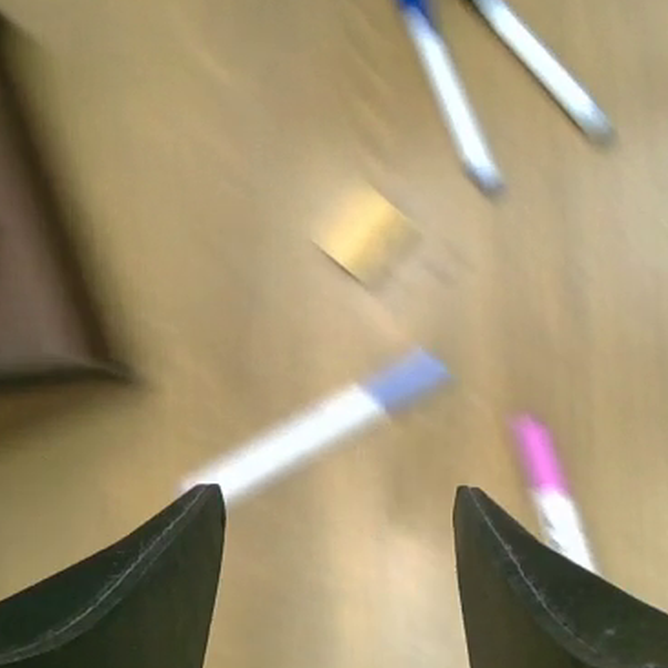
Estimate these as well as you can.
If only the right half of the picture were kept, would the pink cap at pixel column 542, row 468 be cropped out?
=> no
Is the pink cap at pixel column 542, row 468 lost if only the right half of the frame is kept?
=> no
